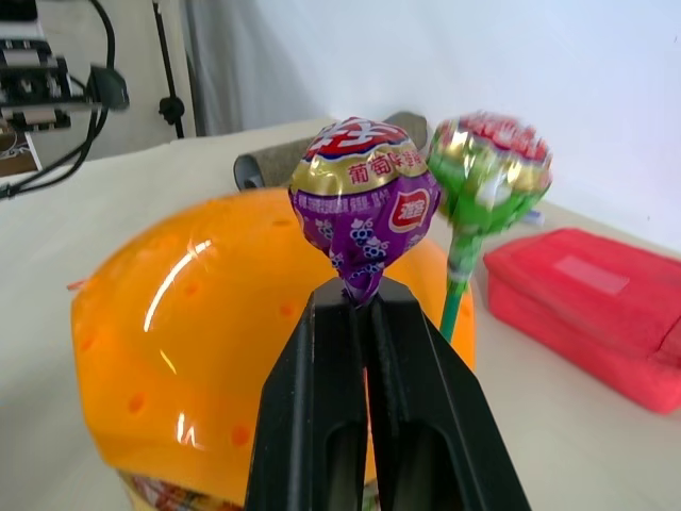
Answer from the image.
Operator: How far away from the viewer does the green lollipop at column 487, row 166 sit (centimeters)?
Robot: Approximately 8.4 centimeters.
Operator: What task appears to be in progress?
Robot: Picking up or placing a lollipop
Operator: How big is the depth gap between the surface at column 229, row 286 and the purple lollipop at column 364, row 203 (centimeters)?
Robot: Approximately 6.2 centimeters.
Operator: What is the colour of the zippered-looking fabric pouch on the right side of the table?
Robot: Red
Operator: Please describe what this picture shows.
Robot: A black gripper holds a purple-wrapped lollipop in front of a shiny orange rounded object, with a green-wrapped lollipop and a red pouch nearby on a pale surface.
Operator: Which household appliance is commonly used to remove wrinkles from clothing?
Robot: An iron
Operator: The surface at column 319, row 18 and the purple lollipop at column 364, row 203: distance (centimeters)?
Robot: Approximately 95.0 centimeters.
